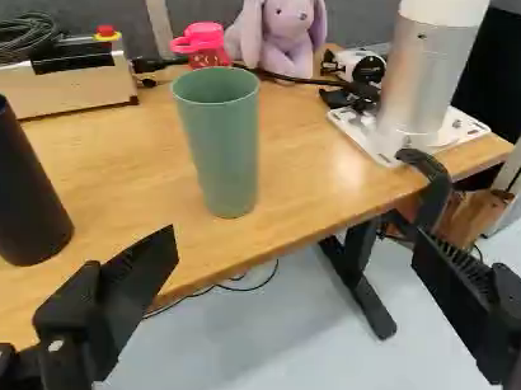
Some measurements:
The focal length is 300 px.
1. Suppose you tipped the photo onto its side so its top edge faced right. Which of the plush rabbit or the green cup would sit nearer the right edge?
The plush rabbit.
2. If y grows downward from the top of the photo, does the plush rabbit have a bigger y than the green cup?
No.
